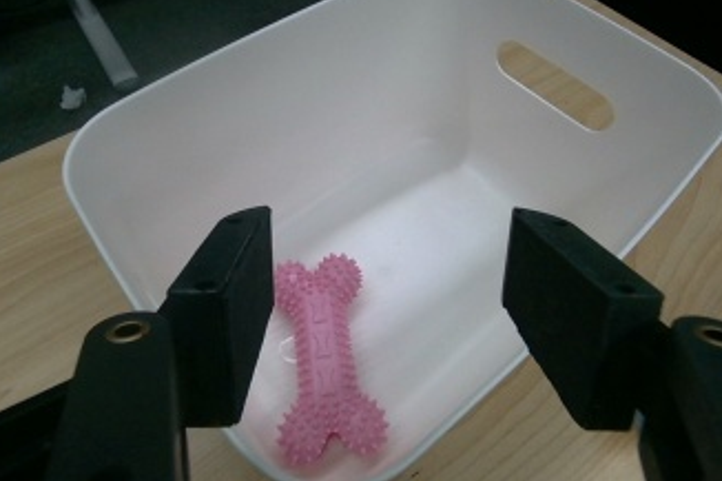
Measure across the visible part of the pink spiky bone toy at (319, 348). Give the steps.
Physical size ≈ 10.1 cm
Endpoints: (307, 266), (333, 443)
Size in the image = √((333 − 307)² + (443 − 266)²) = 179 px
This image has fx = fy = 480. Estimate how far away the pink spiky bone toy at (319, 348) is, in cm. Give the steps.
Depth = focal length × physical size / size in the image = 480 × 10.1 / 179 = 27.1 cm
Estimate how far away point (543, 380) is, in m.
0.293
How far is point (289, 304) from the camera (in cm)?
28.6
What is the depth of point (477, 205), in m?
0.358
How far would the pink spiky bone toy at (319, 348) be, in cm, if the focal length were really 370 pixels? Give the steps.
Depth = focal length × physical size / size in the image = 370 × 10.1 / 179 = 20.9 cm
